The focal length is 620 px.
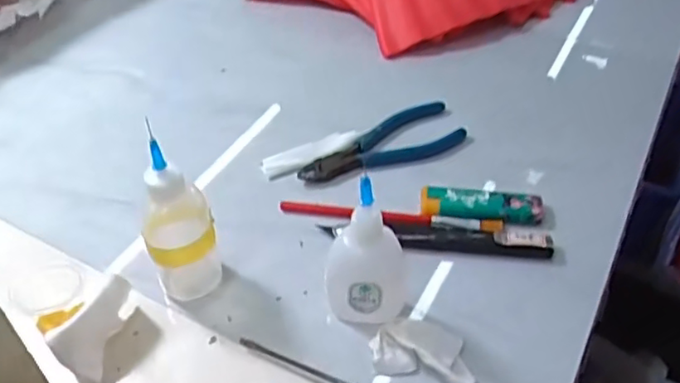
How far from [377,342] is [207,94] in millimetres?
267

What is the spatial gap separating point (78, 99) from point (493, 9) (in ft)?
1.174

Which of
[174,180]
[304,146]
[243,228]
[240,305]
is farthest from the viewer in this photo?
[304,146]

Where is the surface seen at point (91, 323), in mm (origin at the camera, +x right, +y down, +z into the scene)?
(-131, 70, 325)

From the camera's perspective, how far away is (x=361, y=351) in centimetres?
33.7

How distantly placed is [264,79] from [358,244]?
25.3 centimetres

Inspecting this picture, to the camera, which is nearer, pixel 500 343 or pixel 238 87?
pixel 500 343

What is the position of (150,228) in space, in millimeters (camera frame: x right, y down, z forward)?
(-102, 20, 332)

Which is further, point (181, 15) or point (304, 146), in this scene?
point (181, 15)

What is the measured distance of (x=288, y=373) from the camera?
1.085ft

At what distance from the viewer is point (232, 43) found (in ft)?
1.857

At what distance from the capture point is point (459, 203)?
0.403m

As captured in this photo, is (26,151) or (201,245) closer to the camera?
(201,245)

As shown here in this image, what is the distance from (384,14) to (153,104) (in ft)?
0.694

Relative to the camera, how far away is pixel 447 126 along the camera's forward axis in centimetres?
46.4

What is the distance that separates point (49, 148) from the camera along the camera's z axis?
0.454m

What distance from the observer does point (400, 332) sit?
12.98 inches

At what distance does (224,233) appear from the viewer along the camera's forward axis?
40.5 cm

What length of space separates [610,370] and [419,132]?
0.351m

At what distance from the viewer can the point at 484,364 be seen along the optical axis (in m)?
0.332

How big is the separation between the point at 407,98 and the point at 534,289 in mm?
193

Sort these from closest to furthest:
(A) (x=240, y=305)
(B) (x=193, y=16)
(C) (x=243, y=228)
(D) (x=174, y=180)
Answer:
(D) (x=174, y=180), (A) (x=240, y=305), (C) (x=243, y=228), (B) (x=193, y=16)

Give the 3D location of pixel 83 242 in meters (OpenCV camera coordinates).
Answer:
(-0.165, 0.033, 0.397)
